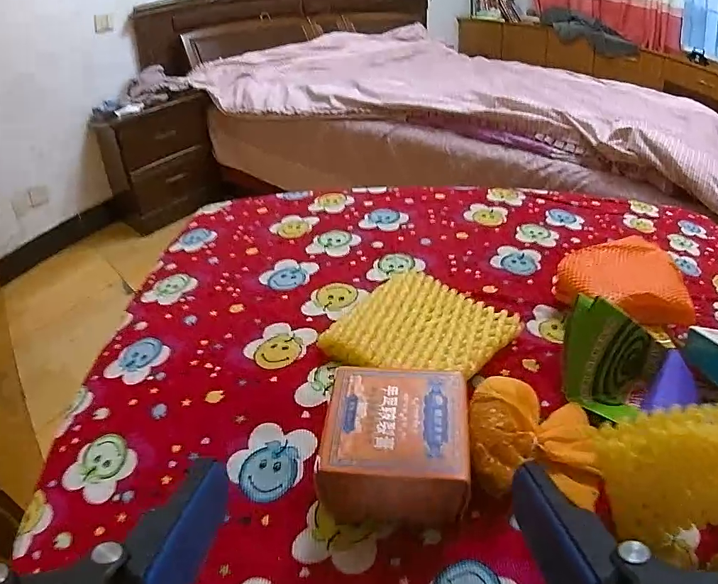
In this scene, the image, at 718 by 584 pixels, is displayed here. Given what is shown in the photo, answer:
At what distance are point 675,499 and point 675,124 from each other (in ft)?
4.753

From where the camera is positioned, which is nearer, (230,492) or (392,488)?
(392,488)

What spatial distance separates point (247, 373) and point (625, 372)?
0.639 feet

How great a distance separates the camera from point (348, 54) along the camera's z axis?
1.913 m

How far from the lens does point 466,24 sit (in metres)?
3.100

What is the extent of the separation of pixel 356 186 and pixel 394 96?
0.945ft

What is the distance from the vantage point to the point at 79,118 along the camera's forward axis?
1527mm

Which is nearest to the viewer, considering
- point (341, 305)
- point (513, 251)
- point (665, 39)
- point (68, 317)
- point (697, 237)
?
point (341, 305)

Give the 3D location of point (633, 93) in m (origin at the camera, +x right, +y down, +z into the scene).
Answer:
(1.229, -0.959, 1.564)

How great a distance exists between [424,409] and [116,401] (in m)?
0.169

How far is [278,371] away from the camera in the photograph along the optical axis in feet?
0.718

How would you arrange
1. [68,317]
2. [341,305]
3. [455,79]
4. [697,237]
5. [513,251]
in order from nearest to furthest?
[341,305], [513,251], [697,237], [68,317], [455,79]

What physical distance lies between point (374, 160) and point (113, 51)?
1.397 m

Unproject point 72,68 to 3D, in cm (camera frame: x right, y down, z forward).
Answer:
(-122.3, -101.1, 140.3)

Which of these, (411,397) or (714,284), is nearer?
(411,397)

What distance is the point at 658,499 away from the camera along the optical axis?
0.109 metres

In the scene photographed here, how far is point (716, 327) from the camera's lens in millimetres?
230

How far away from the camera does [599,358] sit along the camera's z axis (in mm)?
186

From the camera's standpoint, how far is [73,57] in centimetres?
138.3

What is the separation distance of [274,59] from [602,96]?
1.421m

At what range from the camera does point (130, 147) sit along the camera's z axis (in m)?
1.467

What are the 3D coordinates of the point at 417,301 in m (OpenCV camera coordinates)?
(0.032, 0.005, 0.237)

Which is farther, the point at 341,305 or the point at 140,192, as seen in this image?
the point at 140,192
